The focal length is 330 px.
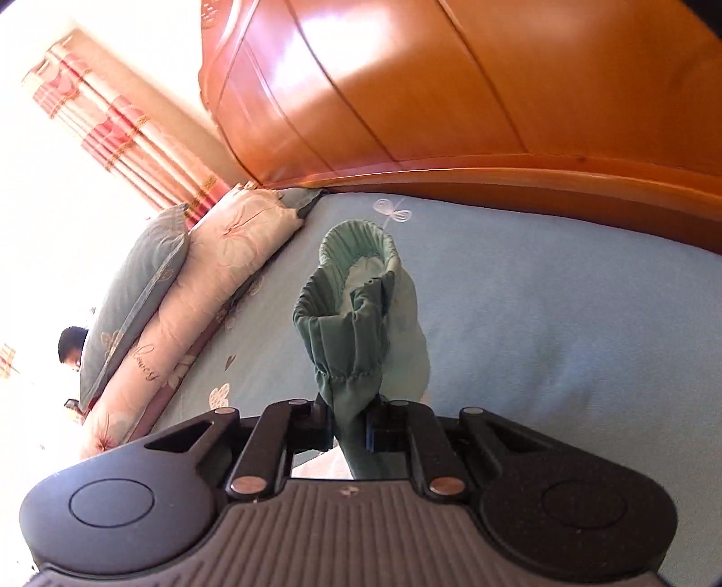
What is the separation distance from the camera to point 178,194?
1959 millimetres

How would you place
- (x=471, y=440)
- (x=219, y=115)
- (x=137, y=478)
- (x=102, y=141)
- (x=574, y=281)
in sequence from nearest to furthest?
(x=137, y=478) < (x=471, y=440) < (x=574, y=281) < (x=219, y=115) < (x=102, y=141)

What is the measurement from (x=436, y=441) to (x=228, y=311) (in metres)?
0.908

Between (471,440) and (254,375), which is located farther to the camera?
(254,375)

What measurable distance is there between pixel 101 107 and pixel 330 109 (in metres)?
2.184

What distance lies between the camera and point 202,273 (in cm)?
81.6

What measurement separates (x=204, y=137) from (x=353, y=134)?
1.995 meters

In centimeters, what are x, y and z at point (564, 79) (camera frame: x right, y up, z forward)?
(17.0, 18.4, 17.7)

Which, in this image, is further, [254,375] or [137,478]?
[254,375]

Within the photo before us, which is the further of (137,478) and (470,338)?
(470,338)

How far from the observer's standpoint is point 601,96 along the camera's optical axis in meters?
0.162

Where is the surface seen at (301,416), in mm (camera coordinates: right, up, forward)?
(-15, -32, 100)

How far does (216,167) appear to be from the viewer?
206.0 centimetres

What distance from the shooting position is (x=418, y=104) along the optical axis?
344mm

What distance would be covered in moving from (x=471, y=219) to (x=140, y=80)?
8.276ft

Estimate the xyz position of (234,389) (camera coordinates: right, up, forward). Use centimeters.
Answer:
(-21.9, -14.7, 59.9)

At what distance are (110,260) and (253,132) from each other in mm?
1847

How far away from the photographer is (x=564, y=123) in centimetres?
21.2

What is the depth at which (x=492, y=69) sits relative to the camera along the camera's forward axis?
22.7cm

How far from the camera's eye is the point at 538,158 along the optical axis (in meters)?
0.270

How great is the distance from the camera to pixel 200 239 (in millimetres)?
875

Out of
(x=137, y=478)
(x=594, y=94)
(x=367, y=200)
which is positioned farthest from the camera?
(x=367, y=200)

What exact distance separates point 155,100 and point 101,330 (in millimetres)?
1847
